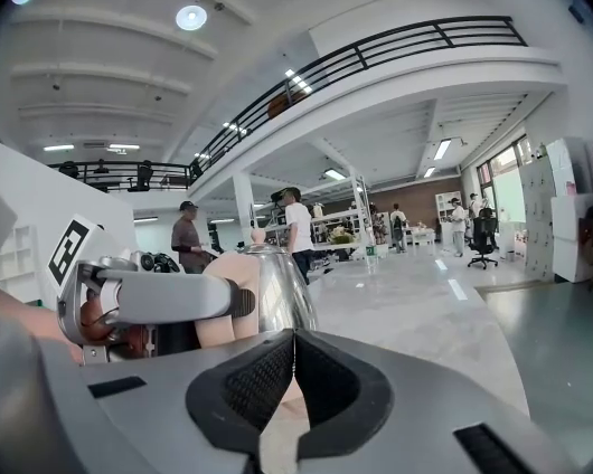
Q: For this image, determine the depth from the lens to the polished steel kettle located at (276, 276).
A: 0.20 m or so.
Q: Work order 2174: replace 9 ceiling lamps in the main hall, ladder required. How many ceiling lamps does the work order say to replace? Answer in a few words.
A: 9 ceiling lamps
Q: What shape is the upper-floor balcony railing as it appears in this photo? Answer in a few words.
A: A long curved arc
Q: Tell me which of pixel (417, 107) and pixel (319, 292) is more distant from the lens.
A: Pixel (417, 107) is further.
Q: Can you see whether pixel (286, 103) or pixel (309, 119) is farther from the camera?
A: Pixel (286, 103) is the farther one.
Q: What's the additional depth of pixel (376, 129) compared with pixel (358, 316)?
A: 2.19 m.
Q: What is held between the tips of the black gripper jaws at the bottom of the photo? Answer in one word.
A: Nothing
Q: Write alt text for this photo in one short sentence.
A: A wide-angle view past a gripper shows people in a bright white workspace with an upper balcony.
